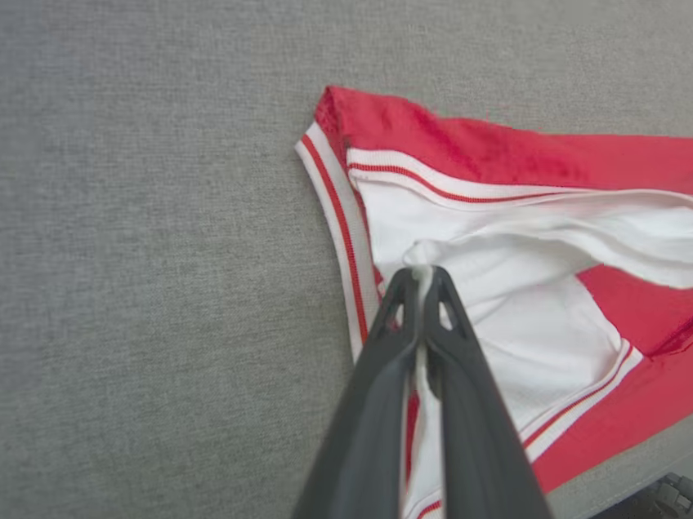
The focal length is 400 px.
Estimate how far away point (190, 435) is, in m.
0.148
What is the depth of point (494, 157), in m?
0.205
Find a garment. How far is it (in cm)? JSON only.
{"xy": [467, 187], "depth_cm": 19.2}
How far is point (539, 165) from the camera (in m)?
0.216
